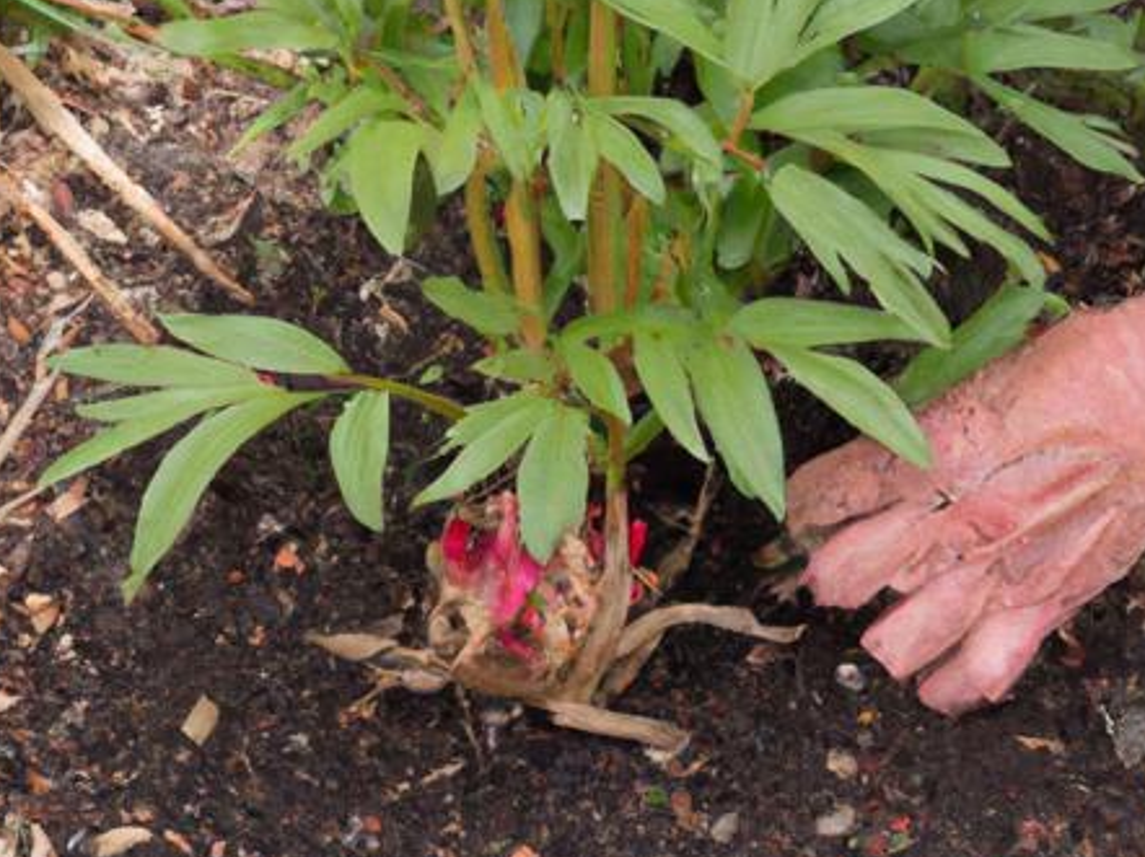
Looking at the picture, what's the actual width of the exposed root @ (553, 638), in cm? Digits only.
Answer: 8.2
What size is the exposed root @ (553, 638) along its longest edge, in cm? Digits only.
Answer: 19.1
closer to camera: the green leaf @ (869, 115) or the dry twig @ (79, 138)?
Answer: green leaf
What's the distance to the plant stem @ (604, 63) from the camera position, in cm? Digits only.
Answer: 98.1
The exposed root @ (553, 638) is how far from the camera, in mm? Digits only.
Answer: 1071
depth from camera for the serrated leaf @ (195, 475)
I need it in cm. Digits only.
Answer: 100.0
